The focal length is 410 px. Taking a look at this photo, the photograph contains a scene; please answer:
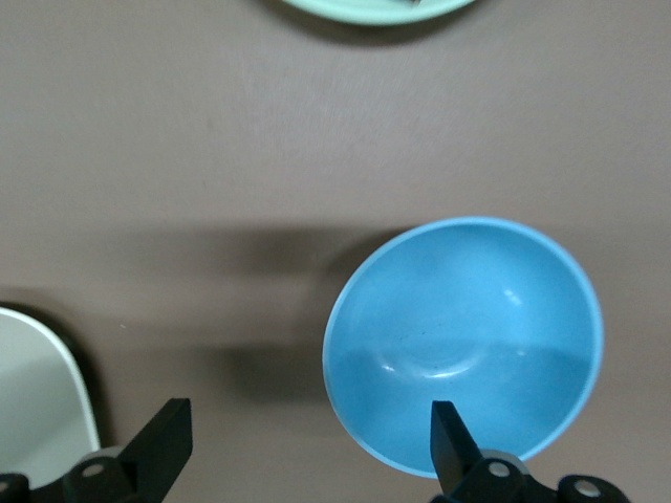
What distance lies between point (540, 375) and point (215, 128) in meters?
0.222

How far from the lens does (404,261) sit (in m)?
0.213

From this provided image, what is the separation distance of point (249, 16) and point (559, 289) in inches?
8.22

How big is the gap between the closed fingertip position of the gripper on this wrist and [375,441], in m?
0.061

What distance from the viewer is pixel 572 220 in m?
0.237

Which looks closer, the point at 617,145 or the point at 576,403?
the point at 576,403

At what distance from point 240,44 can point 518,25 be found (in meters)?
0.147

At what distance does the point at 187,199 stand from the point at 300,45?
0.337 feet

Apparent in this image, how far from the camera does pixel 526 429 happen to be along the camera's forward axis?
8.45 inches

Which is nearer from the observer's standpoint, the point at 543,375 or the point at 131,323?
the point at 543,375

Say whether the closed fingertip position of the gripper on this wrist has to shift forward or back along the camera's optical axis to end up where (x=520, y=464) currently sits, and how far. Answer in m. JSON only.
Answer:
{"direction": "back", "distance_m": 0.055}

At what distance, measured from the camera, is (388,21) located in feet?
0.641

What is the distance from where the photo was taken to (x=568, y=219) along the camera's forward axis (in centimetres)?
23.7

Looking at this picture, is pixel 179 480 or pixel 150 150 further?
pixel 179 480

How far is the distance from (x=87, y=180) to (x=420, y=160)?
18.5 centimetres

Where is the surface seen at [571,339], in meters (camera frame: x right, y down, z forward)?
(0.119, 0.042, 0.205)

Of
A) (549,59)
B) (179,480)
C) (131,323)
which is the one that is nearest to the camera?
(549,59)

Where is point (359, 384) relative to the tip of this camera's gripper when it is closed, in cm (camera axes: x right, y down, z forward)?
(2.1, 0.6, 5.1)

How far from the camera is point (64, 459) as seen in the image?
0.228 meters

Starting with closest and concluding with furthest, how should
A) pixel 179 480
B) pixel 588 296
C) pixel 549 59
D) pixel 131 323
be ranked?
pixel 588 296, pixel 549 59, pixel 131 323, pixel 179 480

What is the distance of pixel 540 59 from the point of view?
0.217m

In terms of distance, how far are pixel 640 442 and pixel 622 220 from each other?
0.154 metres

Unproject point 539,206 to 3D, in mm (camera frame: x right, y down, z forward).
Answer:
(116, -29, 235)

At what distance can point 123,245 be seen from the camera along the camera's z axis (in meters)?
0.231

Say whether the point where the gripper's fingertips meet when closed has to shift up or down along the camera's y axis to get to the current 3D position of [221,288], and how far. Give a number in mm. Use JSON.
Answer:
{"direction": "up", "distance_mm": 43}

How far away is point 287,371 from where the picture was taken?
0.250 m

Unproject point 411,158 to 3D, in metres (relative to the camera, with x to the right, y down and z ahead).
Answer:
(0.040, -0.054, 0.226)
